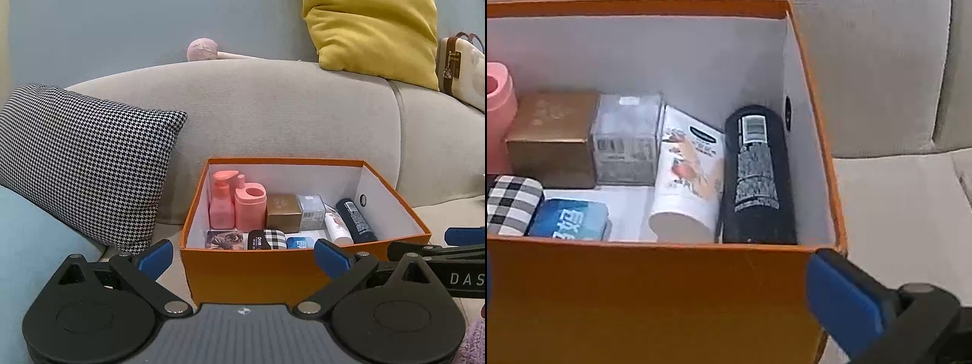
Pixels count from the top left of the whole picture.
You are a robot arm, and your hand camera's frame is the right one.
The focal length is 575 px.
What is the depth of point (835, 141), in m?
0.426
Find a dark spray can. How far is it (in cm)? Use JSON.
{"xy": [758, 178], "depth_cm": 34.3}
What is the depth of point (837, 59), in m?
0.395
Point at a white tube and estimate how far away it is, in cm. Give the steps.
Position in the image: (687, 174)
Edge pixels: (656, 173), (721, 179)
Size in pixels = √((721 - 656)² + (179 - 173)²) = 65 px
True size ≈ 4.2 cm
Depth = focal length · true size / size in pixels = 575 · 4.2 / 65 = 37.2 cm
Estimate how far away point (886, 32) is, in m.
0.385
